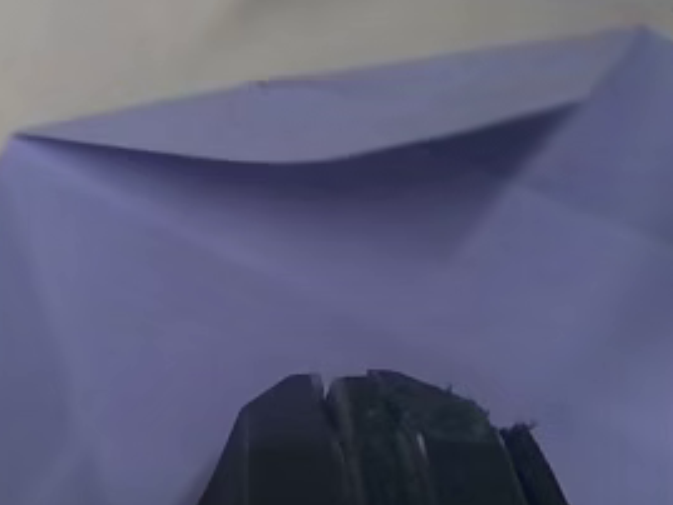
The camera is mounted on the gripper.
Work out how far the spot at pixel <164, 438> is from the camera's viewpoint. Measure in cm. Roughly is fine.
9
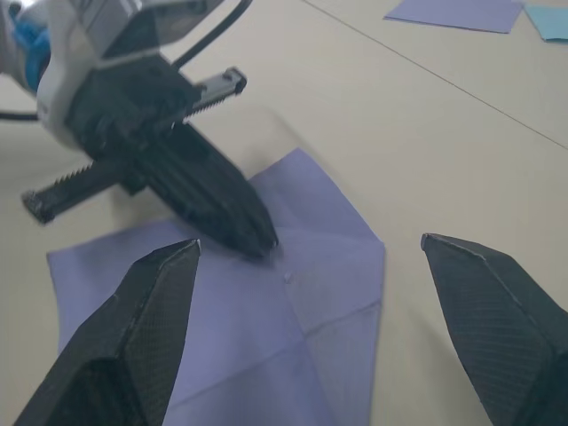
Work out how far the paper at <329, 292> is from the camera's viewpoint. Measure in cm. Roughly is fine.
15
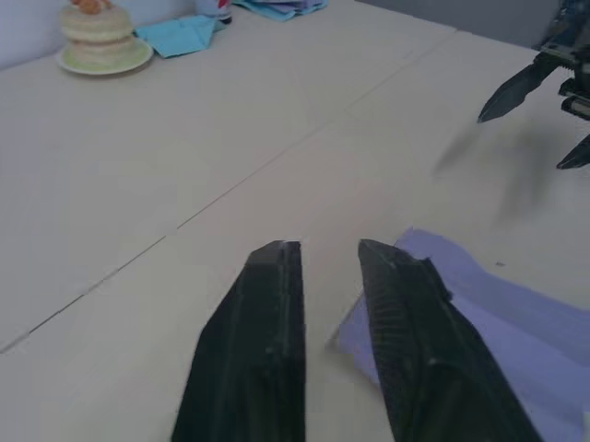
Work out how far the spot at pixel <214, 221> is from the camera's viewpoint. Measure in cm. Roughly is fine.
30
